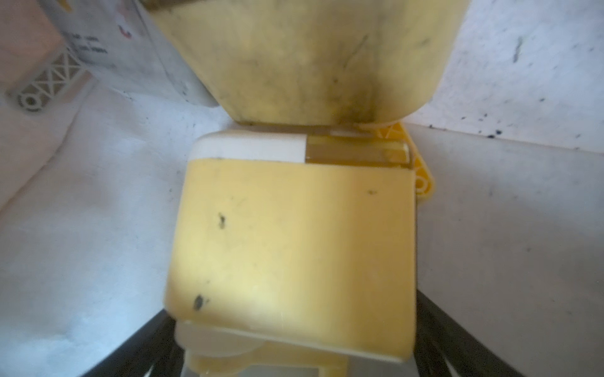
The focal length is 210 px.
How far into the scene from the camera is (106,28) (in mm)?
82

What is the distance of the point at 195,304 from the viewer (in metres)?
0.063

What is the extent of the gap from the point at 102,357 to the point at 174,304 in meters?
0.072

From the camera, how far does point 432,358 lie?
8.1 cm

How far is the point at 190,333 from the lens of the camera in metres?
0.065

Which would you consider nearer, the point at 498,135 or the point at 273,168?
the point at 273,168

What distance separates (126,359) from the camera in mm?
61

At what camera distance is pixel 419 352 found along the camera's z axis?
8.6 cm

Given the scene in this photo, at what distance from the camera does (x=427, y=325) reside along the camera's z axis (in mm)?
80

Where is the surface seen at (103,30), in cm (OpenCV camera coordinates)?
(-7.7, -5.7, 8.3)

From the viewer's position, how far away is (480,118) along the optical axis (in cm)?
11.0

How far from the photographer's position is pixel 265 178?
69 millimetres

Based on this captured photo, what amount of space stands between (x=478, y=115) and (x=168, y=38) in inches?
5.57

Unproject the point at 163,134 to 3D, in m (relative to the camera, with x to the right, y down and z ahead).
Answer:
(-0.075, -0.027, 0.117)

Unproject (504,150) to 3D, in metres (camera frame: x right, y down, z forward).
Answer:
(0.107, -0.017, 0.110)

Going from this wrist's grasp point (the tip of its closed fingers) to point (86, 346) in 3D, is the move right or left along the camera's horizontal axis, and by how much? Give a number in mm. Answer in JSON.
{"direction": "left", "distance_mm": 98}

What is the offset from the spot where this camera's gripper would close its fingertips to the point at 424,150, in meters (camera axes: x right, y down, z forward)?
(0.066, -0.068, 0.016)

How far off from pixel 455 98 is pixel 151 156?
16.3cm

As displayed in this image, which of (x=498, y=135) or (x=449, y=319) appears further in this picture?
(x=498, y=135)

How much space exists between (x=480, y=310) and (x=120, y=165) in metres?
0.192

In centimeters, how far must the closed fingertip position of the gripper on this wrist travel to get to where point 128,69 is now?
12.6

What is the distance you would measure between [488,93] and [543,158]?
43 millimetres

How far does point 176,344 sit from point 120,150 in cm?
9.7

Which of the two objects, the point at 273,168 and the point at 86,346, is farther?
the point at 86,346
